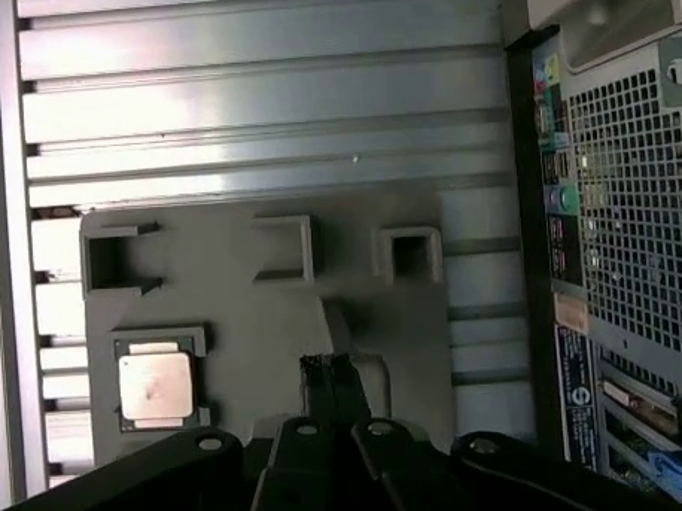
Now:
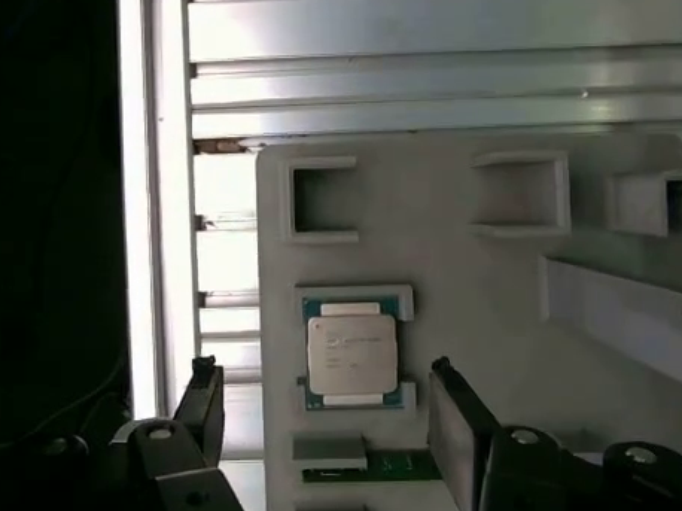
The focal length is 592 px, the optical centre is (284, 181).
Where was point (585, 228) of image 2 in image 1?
[358, 273]
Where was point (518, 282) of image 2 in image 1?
[302, 320]
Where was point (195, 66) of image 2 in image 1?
[34, 146]
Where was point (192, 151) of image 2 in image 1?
[31, 218]
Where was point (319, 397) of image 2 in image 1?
[131, 421]
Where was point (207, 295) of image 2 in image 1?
[51, 337]
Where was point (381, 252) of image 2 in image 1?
[187, 298]
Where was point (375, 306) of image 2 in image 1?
[174, 345]
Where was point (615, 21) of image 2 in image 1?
[381, 96]
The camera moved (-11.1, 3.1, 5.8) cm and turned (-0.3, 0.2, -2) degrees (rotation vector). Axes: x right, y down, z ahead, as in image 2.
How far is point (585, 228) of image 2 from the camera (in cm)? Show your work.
Match in image 1: (358, 273)
Lens distortion: small
Without the rotation = (358, 273) rotated by (0.3, -0.2, 2) degrees = (353, 272)
Shift in x = 353 - 585 = -232 px
Pixels from centre = 353 - 284 = 69 px
Depth = (focal length * move right - pixels from centre * move ahead) / shift = (592 * (-11.1) - 69 * 5.8) / (-232) = (-6571.2 - 400.2) / (-232) = -6971.4 / (-232) = 30.0 cm
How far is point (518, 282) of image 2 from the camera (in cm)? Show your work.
Match in image 1: (302, 320)
Lens distortion: small
Without the rotation = (302, 320) rotated by (0.3, -0.2, 2) degrees = (295, 317)
Shift in x = 295 - 518 = -223 px
Pixels from centre = 295 - 284 = 11 px
Depth = (focal length * move right - pixels from centre * move ahead) / shift = (592 * (-11.1) - 11 * 5.8) / (-223) = (-6571.2 - 63.8) / (-223) = -6635 / (-223) = 29.8 cm
